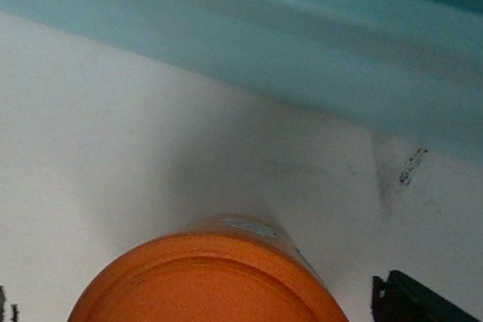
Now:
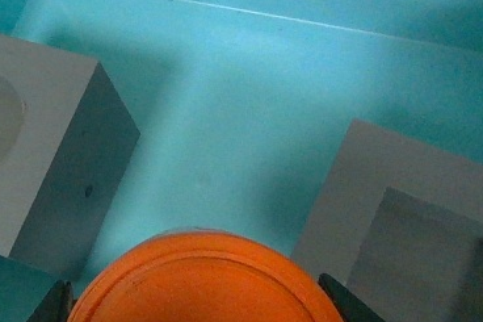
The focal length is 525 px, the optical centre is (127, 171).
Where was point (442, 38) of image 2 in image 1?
out of view
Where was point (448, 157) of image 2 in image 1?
out of view
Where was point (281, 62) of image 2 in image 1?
out of view
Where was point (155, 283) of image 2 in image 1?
moved
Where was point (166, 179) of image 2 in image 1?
out of view
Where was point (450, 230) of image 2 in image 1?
out of view
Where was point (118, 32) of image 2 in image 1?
out of view
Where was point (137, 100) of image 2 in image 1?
out of view
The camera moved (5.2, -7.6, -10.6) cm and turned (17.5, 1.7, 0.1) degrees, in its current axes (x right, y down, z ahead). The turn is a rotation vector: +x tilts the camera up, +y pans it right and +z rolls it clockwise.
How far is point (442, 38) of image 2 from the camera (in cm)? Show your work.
Same point in image 1: out of view, so can't triangulate
Depth ≈ 26.9 cm
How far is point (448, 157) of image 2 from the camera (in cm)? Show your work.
Same point in image 1: out of view, so can't triangulate
Depth ≈ 17.9 cm
